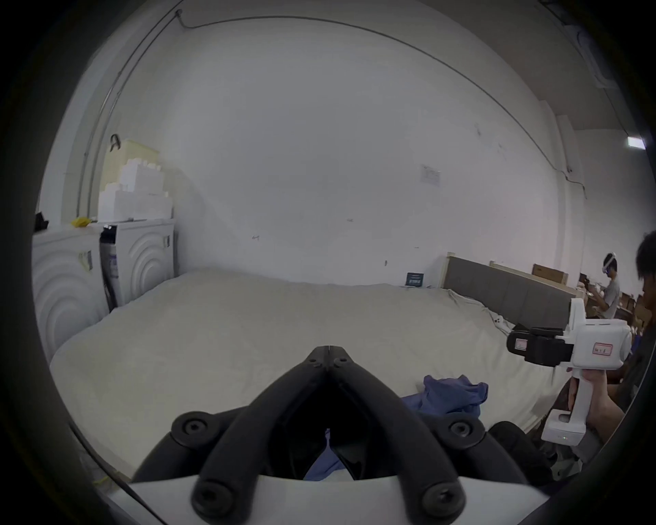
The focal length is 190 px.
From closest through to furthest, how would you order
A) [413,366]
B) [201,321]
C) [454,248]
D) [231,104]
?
1. [413,366]
2. [201,321]
3. [231,104]
4. [454,248]

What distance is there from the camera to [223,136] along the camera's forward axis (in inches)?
42.47

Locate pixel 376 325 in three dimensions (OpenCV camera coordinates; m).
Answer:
(0.204, 0.269, 0.790)

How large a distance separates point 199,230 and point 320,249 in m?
0.903

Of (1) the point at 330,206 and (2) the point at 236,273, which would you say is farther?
(1) the point at 330,206

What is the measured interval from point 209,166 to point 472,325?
1.930 metres

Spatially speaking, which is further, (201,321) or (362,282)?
(362,282)

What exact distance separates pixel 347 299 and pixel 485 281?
98.9cm

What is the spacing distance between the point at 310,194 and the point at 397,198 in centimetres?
67.4

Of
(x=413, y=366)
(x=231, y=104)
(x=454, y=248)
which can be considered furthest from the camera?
(x=454, y=248)

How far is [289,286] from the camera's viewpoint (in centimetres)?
113.7

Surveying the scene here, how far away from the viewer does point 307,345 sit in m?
0.589

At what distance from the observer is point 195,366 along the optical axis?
379 mm

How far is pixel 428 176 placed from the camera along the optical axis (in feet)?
4.633

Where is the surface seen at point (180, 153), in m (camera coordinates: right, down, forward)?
(-1.123, -0.834, 1.029)

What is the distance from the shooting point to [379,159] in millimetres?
1317

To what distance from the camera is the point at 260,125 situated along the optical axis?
1115 millimetres

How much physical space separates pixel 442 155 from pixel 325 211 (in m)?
1.246

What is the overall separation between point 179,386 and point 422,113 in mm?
2274

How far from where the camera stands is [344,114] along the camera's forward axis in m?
1.197

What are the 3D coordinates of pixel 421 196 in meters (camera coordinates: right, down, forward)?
(0.772, -0.553, 1.435)

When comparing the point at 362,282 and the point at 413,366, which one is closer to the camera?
the point at 413,366

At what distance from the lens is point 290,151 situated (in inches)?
47.19
